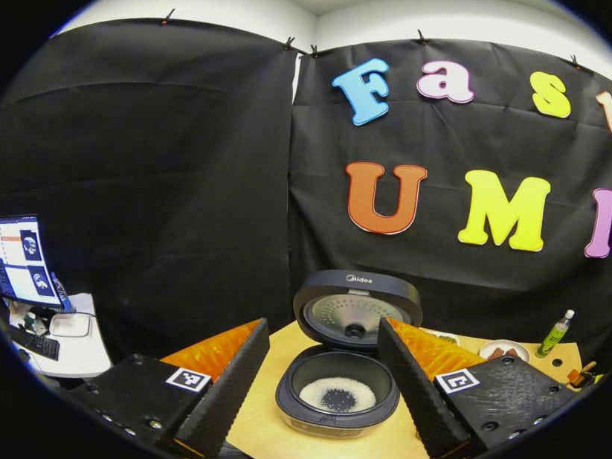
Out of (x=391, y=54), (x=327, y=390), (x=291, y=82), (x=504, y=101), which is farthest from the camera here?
(x=291, y=82)

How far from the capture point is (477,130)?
59.6 centimetres

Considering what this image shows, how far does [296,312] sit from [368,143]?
0.746 m

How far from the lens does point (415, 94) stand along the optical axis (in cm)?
69.1

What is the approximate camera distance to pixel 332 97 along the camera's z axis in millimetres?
877

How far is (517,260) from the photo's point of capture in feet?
1.907

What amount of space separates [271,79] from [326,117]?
0.328m

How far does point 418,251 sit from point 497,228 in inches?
12.33

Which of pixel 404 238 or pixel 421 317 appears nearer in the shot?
pixel 421 317

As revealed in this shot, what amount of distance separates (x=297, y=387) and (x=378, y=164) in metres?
0.835

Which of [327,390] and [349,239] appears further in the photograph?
[349,239]

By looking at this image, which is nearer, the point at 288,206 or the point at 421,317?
the point at 421,317

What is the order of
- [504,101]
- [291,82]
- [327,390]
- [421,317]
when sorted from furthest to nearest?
[291,82]
[504,101]
[327,390]
[421,317]

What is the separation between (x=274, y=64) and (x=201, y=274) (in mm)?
1069

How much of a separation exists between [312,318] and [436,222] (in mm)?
589

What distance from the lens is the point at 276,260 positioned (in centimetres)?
104.7

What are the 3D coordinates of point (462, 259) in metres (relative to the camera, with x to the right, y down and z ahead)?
(0.546, 0.127, 0.696)

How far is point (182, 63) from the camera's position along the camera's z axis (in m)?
0.588

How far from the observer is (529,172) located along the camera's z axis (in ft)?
1.692

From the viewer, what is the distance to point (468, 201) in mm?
670

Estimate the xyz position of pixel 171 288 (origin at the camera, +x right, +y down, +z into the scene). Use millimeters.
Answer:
(-525, 259, 789)

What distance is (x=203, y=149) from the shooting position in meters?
0.767

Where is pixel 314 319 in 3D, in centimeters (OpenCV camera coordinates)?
(1.3, 19.3, 42.0)
